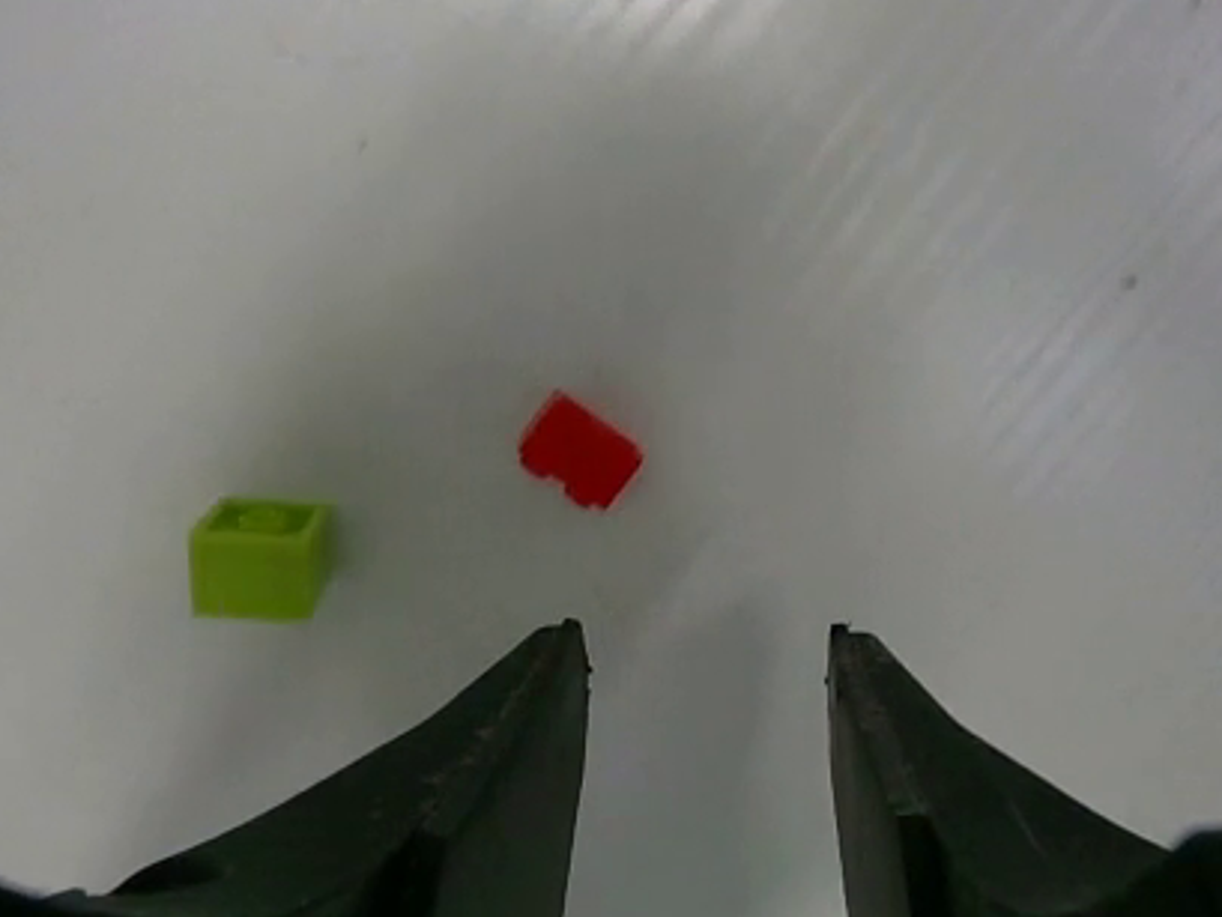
From the camera's view, to reach the green brick located at (261, 551), which way must the red lego located at (569, 446) travel horizontally?
Answer: left
In terms of width, is the red lego located at (569, 446) larger than 1.1 inches?
Answer: No
